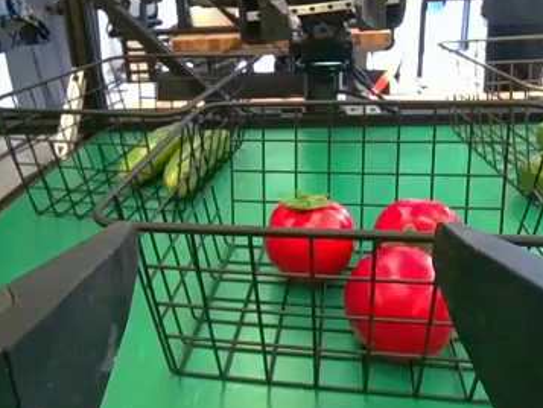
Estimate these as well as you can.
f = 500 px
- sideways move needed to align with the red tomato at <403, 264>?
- 7.9 cm right
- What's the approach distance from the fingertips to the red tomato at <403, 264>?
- 16.3 cm
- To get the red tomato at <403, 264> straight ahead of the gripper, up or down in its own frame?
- down
